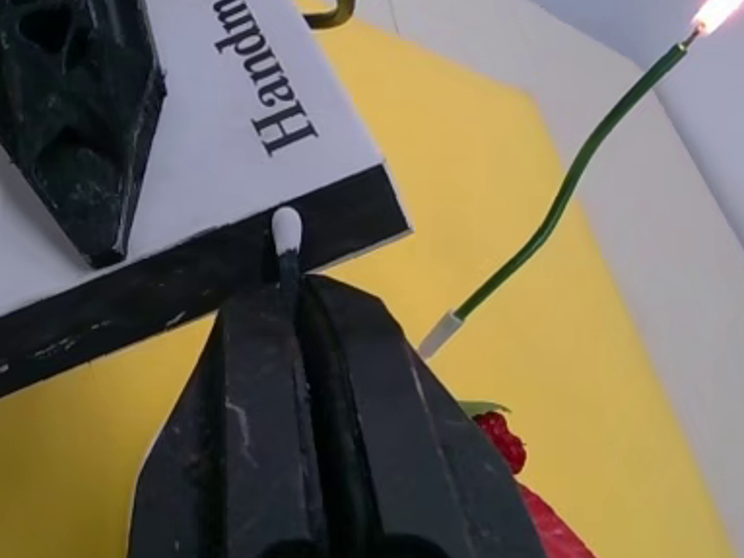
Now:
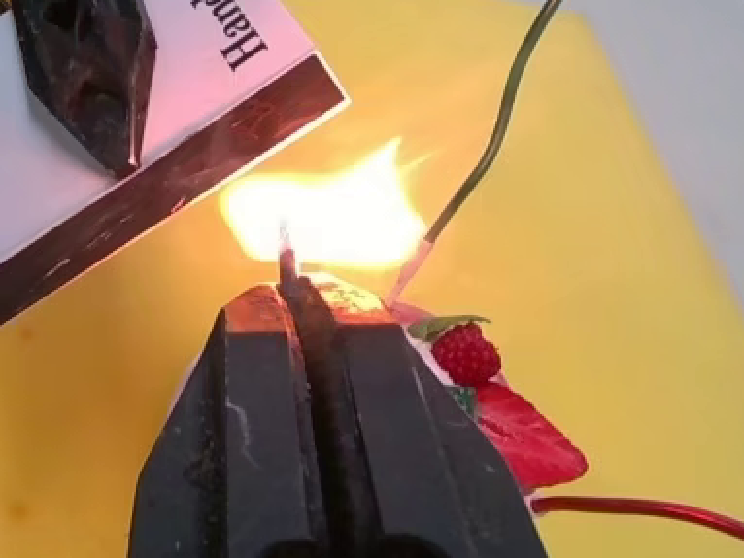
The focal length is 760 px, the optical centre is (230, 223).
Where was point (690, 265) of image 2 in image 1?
[614, 364]
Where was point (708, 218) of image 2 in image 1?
[628, 317]
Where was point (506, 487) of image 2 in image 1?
on the gripper
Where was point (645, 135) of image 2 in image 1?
[576, 226]
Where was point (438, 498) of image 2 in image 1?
on the gripper
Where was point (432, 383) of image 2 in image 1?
on the gripper
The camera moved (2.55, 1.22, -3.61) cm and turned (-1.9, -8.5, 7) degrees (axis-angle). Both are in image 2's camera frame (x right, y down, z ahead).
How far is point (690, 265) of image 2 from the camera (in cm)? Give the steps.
Same point in image 1: (614, 364)
Lens distortion: small
Corrected for the turn = (614, 364) rotated by (1.9, 8.5, -7) degrees = (780, 291)
Shift in x = 780 - 690 = 90 px
Pixels from centre = 780 - 230 = 550 px
Depth = (focal length · move right - pixels from centre · move ahead) / shift = (760 · 2.55 - 550 · (-3.61)) / 90 = (1938 - (-1985.5)) / 90 = 3923.5 / 90 = 43.6 cm
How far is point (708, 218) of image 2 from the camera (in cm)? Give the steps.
Same point in image 1: (628, 317)
Lens distortion: small
Corrected for the turn = (628, 317) rotated by (1.9, 8.5, -7) degrees = (792, 238)
Shift in x = 792 - 708 = 84 px
Pixels from centre = 792 - 230 = 562 px
Depth = (focal length · move right - pixels from centre · move ahead) / shift = (760 · 2.55 - 562 · (-3.61)) / 84 = (1938 - (-2028.82)) / 84 = 3966.82 / 84 = 47.2 cm
